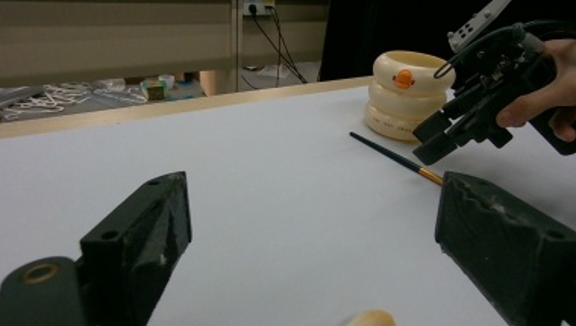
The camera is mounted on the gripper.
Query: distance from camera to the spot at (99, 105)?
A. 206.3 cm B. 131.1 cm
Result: A
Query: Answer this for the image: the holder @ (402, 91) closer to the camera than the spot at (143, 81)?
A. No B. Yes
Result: B
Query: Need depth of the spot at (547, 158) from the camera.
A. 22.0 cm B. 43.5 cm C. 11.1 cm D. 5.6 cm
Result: B
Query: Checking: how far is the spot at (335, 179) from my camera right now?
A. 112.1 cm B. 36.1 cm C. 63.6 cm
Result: B
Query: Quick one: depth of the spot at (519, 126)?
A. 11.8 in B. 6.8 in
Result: A
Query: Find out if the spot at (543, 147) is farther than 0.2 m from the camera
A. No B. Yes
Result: B
